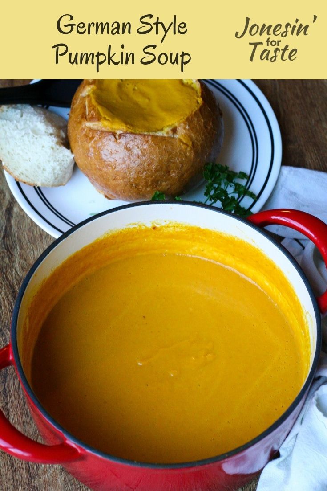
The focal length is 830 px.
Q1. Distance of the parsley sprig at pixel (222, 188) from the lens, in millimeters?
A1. 782 mm or so.

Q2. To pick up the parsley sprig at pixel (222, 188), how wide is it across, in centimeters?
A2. I'd estimate 4.1 cm.

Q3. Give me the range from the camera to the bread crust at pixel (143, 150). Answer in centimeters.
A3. Close to 76.1 cm.

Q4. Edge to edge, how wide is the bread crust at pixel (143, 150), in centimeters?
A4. It's about 13.8 cm across.

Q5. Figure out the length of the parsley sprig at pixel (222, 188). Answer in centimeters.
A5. close to 9.4 cm

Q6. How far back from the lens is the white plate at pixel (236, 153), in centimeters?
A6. Roughly 83.9 cm from the viewpoint.

